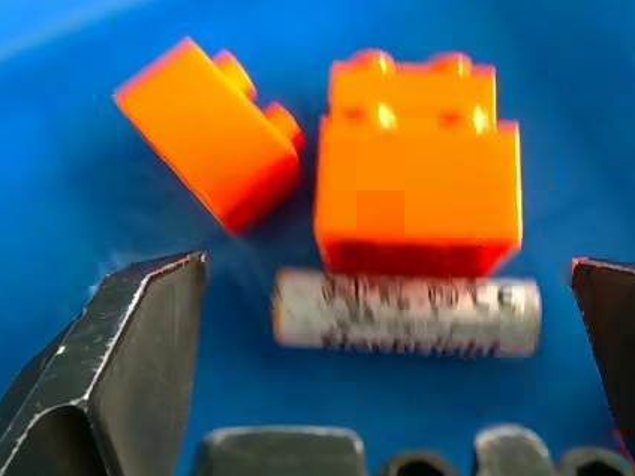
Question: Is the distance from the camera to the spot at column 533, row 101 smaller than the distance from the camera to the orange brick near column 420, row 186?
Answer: no

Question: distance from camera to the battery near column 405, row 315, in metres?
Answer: 0.107

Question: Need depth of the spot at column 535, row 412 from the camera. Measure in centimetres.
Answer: 11.1

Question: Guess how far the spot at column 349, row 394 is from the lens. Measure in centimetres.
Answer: 11.6

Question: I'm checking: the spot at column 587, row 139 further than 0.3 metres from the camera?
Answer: no

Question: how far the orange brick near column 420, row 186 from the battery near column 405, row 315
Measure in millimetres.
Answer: 25

